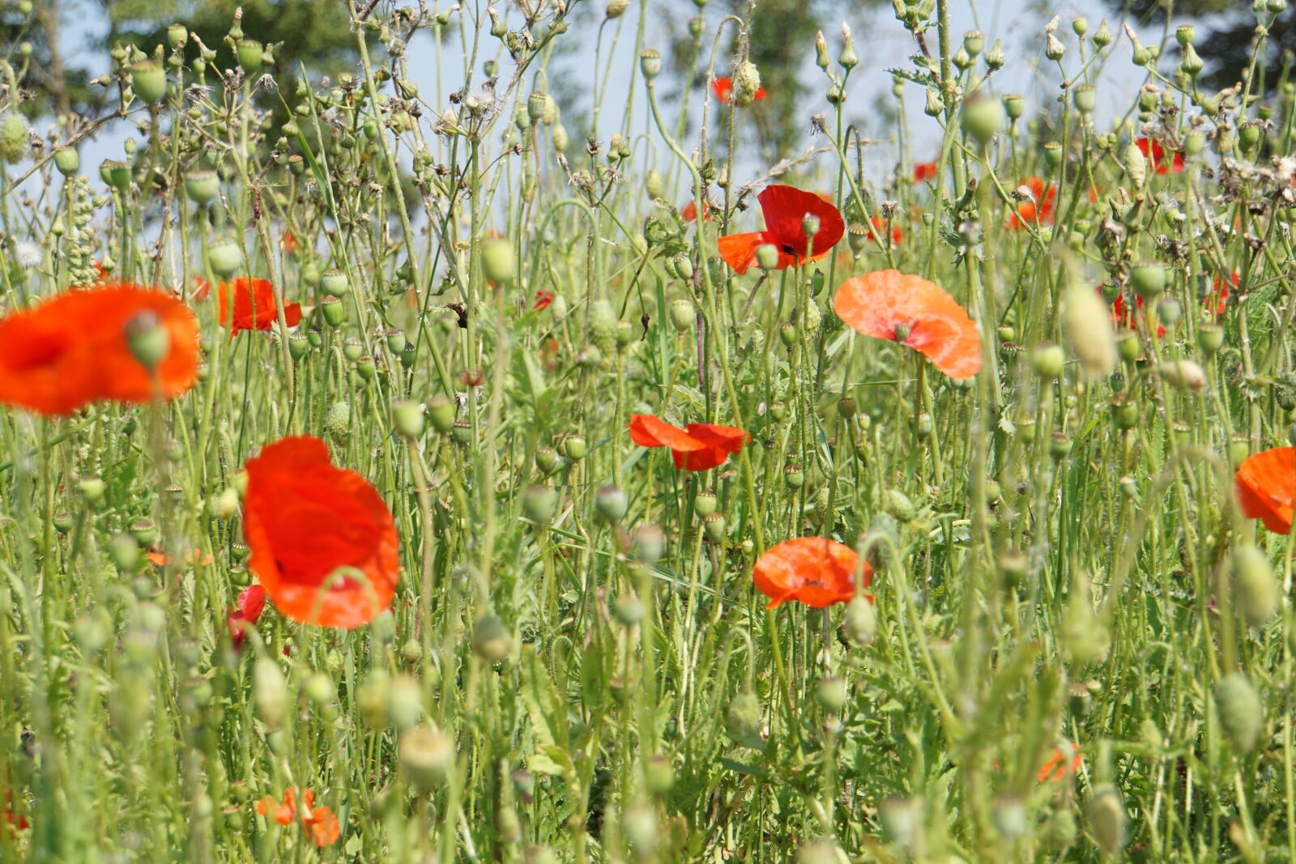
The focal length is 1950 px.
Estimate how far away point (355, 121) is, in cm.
83.4
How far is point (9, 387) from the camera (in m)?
0.493
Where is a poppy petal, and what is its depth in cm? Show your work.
Location: (915, 315)
Edges: (842, 284), (980, 352)
Size in pixels = √((980 − 842)² + (352 − 284)²) = 154 px
Real size ≈ 5.7 cm
Depth = focal length × real size ÷ size in pixels = 1950 × 5.7 ÷ 154 = 72.2 cm
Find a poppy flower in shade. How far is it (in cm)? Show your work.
Location: (319, 537)
Edges: (270, 446), (363, 622)
Size in pixels = √((363 − 270)² + (622 − 446)²) = 199 px
Real size ≈ 6.1 cm
Depth = focal length × real size ÷ size in pixels = 1950 × 6.1 ÷ 199 = 59.8 cm
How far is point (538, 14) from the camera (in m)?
0.764
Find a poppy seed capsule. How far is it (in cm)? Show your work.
Location: (1255, 585)
Edges: (1246, 543), (1263, 626)
Size in pixels = √((1263 − 1246)² + (626 − 543)²) = 85 px
Real size ≈ 2.3 cm
Depth = focal length × real size ÷ size in pixels = 1950 × 2.3 ÷ 85 = 52.8 cm
